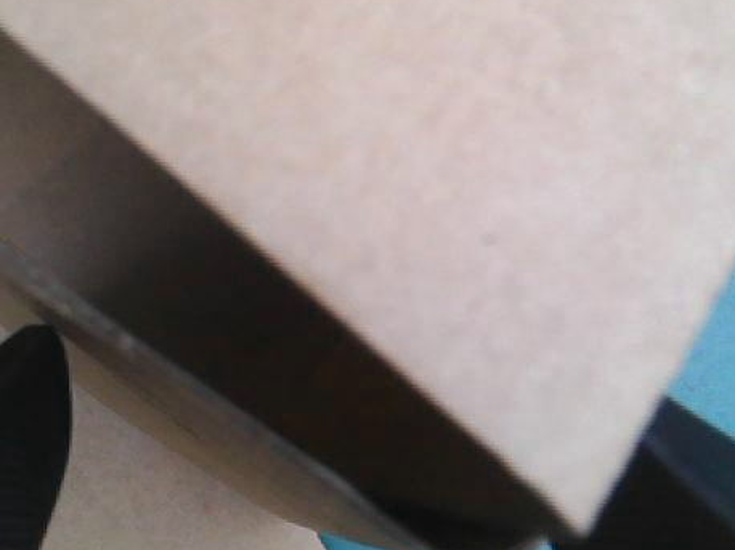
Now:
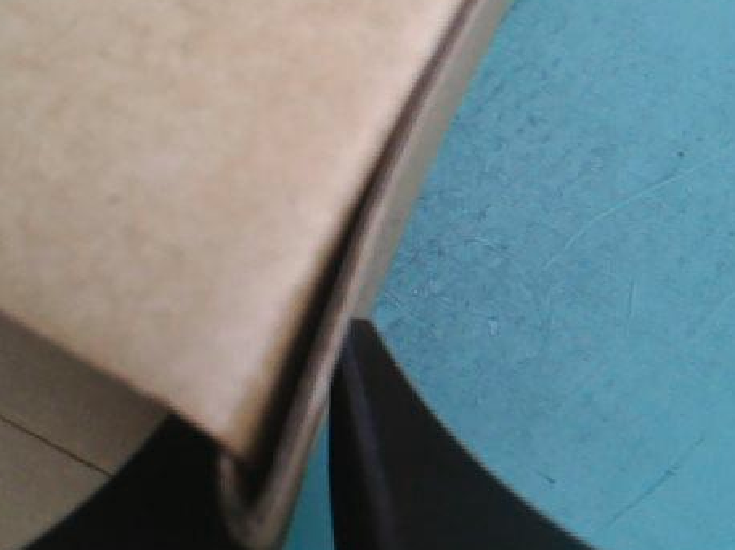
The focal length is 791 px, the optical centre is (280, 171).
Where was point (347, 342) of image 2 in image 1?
on the gripper
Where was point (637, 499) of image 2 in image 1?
hidden
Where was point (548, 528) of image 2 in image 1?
on the gripper
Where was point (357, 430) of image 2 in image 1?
on the gripper
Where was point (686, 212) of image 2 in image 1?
out of view
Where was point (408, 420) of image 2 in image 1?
on the gripper
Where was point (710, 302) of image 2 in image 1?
out of view
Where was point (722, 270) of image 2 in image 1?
out of view
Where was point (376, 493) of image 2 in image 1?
on the gripper
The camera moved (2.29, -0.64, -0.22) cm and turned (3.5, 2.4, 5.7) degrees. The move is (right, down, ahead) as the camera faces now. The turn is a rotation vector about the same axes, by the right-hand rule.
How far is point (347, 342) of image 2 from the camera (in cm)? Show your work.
In image 1: it moves with the camera, so can't triangulate
Depth by eye: about 10.9 cm
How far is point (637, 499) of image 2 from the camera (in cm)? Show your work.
In image 1: hidden, so can't triangulate
Depth by eye: about 24.9 cm
